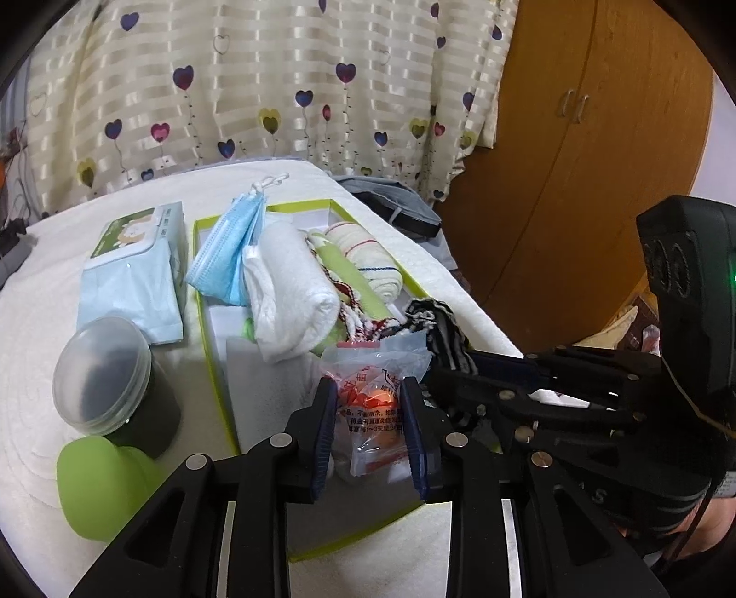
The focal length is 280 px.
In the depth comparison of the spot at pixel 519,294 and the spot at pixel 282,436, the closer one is the spot at pixel 282,436.
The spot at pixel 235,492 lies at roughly 0.063 m from the camera.
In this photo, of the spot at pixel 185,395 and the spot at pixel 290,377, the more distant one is the spot at pixel 185,395.
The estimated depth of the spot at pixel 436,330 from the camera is 0.145 m.
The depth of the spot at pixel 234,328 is 0.192 m.
